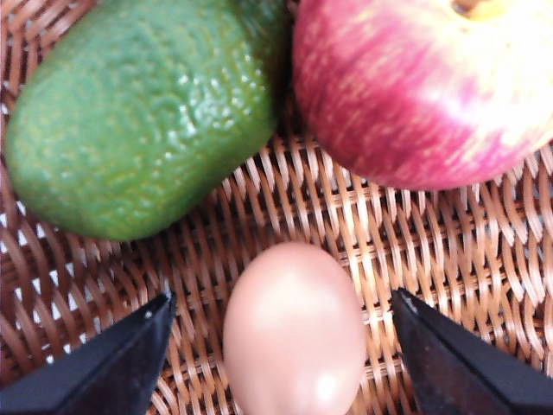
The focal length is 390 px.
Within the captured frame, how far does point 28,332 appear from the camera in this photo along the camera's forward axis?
10.4 centimetres

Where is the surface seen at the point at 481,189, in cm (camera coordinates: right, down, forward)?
(6.8, -0.6, 13.8)

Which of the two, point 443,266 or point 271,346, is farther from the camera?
point 443,266

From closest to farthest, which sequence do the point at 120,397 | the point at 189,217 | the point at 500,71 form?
1. the point at 500,71
2. the point at 120,397
3. the point at 189,217

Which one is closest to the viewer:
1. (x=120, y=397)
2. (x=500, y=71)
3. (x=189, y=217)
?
(x=500, y=71)

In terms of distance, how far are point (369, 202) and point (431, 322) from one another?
5.1cm

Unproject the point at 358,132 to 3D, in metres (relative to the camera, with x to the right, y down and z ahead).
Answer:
(0.014, -0.015, 0.080)

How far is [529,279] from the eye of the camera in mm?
134

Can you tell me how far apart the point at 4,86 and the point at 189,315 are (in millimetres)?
91

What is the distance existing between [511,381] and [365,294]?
0.223ft

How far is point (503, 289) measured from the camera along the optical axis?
0.144 meters

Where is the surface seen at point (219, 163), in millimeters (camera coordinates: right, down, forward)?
(-17, -11, 100)

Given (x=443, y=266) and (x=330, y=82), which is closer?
(x=330, y=82)

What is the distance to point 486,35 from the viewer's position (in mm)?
66

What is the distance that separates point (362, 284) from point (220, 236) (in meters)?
0.054

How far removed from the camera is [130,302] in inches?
5.31

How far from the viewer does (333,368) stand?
0.344 ft

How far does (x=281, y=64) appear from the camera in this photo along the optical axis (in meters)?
0.100

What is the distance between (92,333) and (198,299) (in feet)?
0.114

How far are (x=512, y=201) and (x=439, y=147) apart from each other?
7.6cm

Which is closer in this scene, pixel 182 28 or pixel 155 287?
pixel 182 28

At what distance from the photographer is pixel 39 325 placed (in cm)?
10.8

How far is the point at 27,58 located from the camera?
0.383 feet
